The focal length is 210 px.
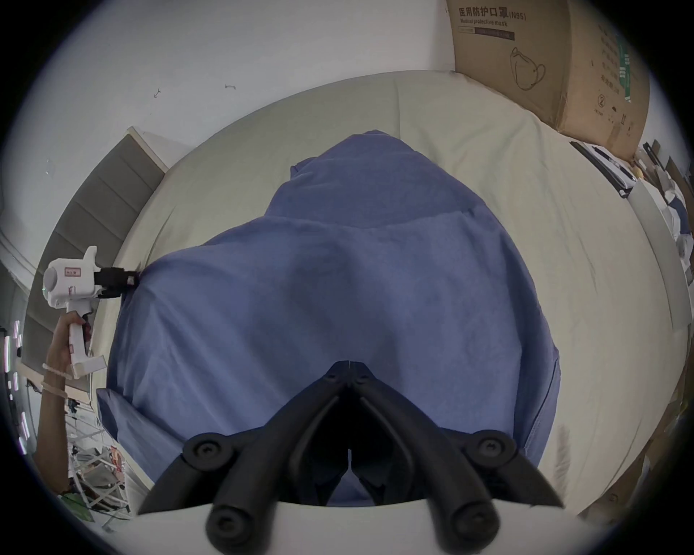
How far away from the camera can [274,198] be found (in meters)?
0.224

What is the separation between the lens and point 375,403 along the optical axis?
68 millimetres

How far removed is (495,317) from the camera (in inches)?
4.82

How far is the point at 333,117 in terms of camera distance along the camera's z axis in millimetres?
329

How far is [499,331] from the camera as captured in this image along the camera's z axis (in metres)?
0.118

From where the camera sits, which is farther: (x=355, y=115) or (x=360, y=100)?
(x=360, y=100)

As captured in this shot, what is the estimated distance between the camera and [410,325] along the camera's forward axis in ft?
0.444

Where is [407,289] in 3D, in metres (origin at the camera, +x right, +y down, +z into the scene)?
(0.044, 0.008, 0.146)

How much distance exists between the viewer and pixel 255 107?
0.621 metres

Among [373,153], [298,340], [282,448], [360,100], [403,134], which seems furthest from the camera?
[360,100]

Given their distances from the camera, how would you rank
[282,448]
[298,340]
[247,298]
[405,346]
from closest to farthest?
[282,448], [405,346], [298,340], [247,298]

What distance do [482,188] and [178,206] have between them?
0.564m

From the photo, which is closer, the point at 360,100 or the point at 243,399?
the point at 243,399

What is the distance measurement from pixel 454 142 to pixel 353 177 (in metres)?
0.152

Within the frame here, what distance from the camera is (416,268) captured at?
0.494ft

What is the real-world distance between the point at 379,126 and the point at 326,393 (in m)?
0.349

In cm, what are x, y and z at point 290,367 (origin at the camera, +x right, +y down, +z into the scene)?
(-4.3, 6.8, 14.3)

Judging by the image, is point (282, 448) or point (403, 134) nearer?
point (282, 448)

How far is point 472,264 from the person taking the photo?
14.2 cm

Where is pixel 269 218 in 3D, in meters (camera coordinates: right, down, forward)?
(-0.085, -0.065, 0.208)

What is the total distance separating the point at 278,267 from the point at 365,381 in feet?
0.441

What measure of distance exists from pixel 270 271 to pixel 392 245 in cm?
11.1

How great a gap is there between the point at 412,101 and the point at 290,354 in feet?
1.574
